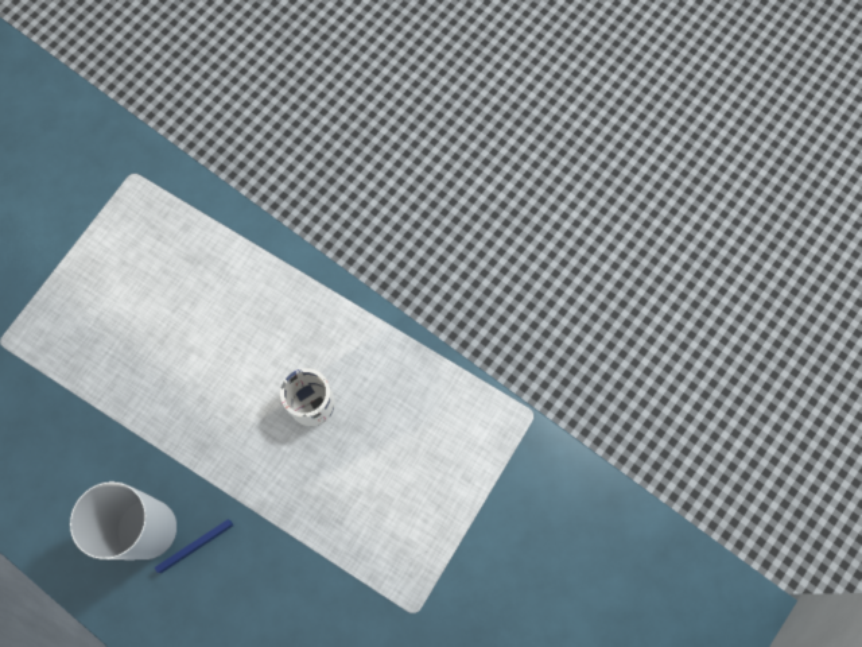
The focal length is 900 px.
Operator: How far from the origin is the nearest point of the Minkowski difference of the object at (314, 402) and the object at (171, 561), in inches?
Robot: 5.9
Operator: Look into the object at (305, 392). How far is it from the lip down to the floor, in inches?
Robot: 2.7
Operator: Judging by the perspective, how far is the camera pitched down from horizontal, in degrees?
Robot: 73
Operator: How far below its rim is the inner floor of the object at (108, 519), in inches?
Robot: 5.7
